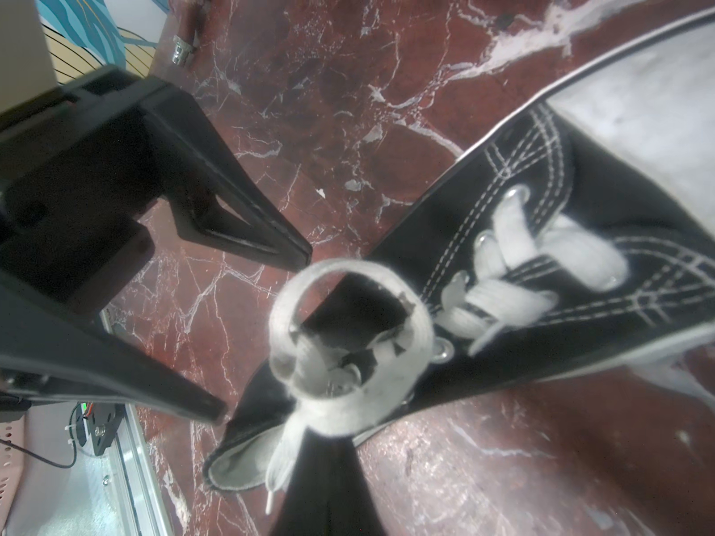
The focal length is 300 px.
Q: By what amount is the spot at pixel [491, 518] deeper than the spot at pixel [102, 194], in cm?
A: approximately 3.3 centimetres
Q: Taking 20 centimetres as the threshold, is the spot at pixel [671, 481] beyond it from the camera? Yes or no?
A: no
Q: Quick one: depth of the spot at pixel [98, 115], in cm?
A: approximately 9.1 centimetres
Q: Work out how far the spot at pixel [588, 144] is from the camera's viewpoint. Give it in cm.
A: approximately 9.8 centimetres
Q: What's the camera depth reading for the spot at pixel [117, 169], in cm?
A: approximately 10.1 centimetres
